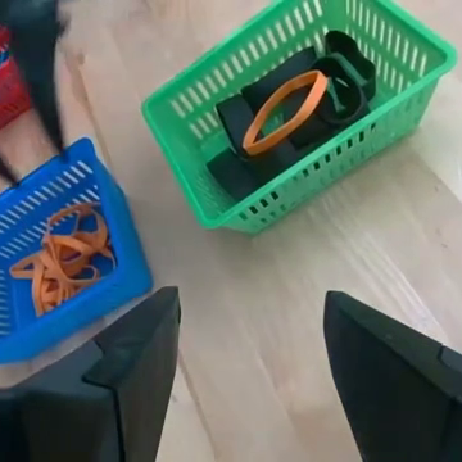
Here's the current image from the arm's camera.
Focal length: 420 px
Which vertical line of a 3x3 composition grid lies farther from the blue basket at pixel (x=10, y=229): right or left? right
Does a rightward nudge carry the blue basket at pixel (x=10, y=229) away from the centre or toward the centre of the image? toward the centre
